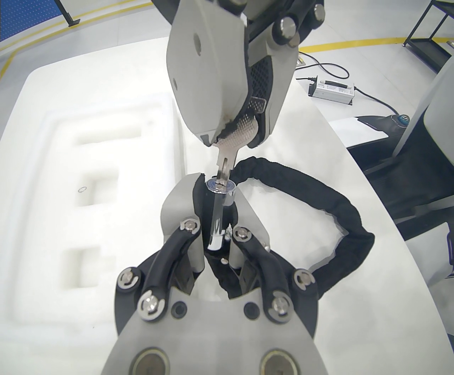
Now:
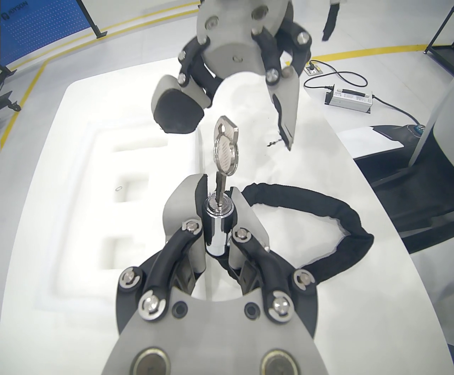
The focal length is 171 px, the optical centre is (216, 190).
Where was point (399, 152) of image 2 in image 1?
[384, 142]
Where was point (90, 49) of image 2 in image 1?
[61, 38]
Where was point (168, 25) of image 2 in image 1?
[146, 12]
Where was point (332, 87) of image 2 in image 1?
[315, 79]
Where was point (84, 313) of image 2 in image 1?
[48, 342]
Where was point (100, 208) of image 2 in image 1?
[61, 214]
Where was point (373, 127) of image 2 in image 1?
[358, 117]
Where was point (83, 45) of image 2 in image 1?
[54, 34]
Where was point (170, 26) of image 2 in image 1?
[147, 13]
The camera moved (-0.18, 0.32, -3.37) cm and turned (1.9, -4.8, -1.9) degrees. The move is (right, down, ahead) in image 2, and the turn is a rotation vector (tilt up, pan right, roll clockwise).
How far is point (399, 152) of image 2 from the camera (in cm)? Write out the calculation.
In image 1: (384, 142)
Lens distortion: too large to triangulate
Estimated depth ≈ 52.5 cm
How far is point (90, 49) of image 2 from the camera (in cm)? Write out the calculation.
In image 1: (61, 38)
Lens distortion: too large to triangulate
Estimated depth ≈ 193.2 cm
